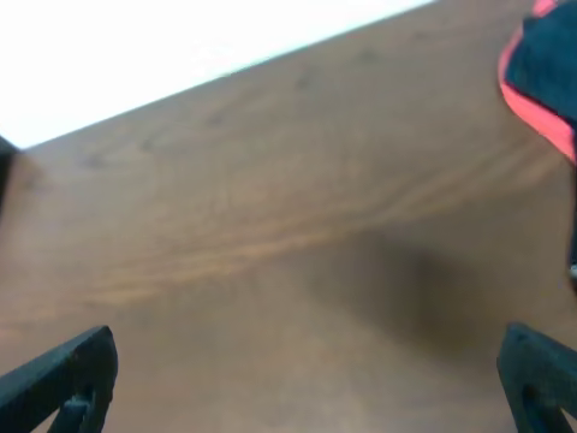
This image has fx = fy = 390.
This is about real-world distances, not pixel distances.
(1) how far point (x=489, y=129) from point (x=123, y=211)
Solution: 431 mm
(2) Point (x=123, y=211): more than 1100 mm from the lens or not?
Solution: No
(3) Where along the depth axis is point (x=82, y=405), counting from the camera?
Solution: 85 mm
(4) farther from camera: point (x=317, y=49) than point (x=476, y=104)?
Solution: Yes
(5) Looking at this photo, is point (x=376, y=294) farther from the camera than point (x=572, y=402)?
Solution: Yes
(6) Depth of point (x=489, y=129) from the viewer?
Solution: 388 mm
